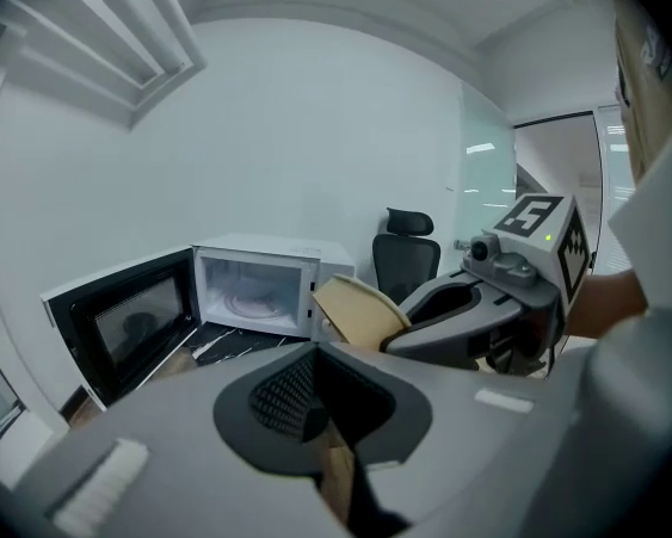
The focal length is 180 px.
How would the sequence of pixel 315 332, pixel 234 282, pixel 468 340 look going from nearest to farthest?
pixel 468 340
pixel 315 332
pixel 234 282

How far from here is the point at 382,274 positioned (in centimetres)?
99.7

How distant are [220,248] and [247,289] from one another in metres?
0.264

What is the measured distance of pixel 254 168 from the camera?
0.883 metres

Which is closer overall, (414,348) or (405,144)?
(414,348)

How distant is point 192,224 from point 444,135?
188.6 cm

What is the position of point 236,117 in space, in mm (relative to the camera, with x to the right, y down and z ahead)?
(-568, -889, 755)

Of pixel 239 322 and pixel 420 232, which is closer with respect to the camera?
pixel 239 322

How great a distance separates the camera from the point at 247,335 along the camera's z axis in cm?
47.3

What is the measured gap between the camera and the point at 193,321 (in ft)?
1.334

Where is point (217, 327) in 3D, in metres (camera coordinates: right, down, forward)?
(-0.351, 0.182, 0.466)

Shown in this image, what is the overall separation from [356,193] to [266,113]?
0.737 metres

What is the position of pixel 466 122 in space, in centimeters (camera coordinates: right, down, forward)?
(113.2, -120.6, 107.2)

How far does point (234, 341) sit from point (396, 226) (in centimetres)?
97.7

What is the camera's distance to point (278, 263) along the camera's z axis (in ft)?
1.377

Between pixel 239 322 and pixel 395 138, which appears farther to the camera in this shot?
pixel 395 138

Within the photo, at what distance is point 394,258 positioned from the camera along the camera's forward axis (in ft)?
3.376

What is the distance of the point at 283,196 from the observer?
0.971 m

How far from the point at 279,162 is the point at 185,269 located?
82.9cm

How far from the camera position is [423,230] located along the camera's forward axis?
1087 millimetres

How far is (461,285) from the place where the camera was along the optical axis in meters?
0.148

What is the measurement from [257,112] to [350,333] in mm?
1249

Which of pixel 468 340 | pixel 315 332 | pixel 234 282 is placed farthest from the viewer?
pixel 234 282
